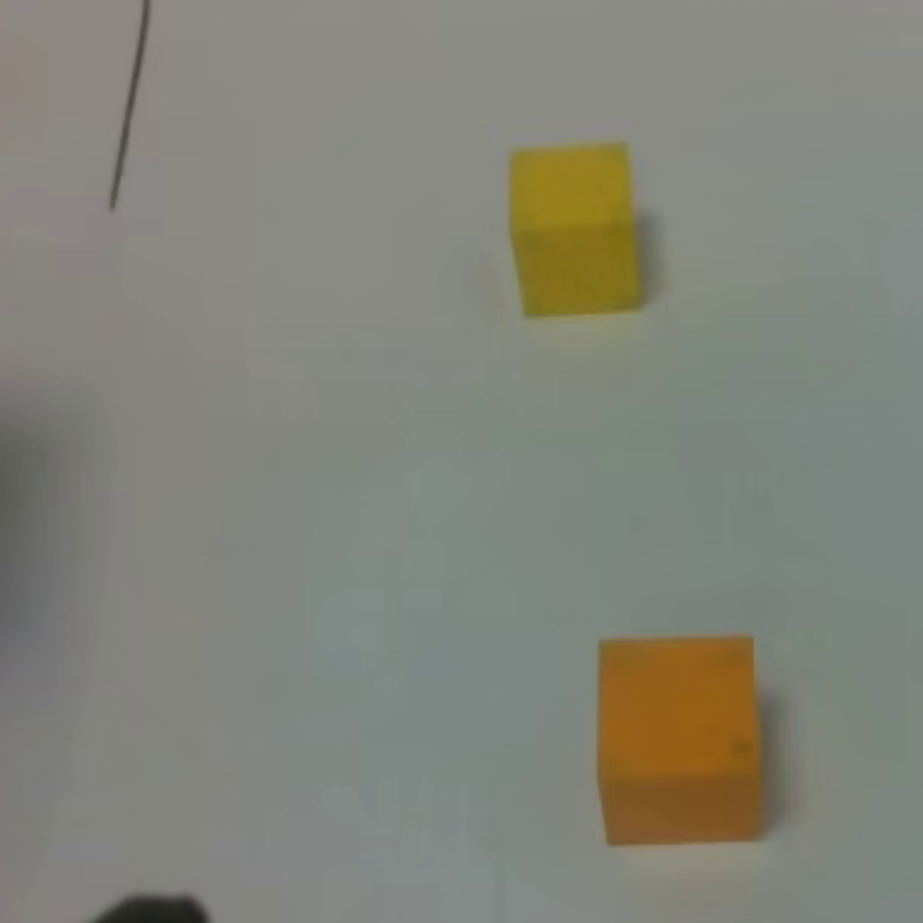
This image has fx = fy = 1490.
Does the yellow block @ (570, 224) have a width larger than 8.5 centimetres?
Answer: no
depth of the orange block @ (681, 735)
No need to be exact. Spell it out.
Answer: thirty-seven centimetres
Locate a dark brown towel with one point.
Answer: no dark brown towel visible
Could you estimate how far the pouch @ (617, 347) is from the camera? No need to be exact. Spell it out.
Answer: not found
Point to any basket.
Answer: can't see any basket
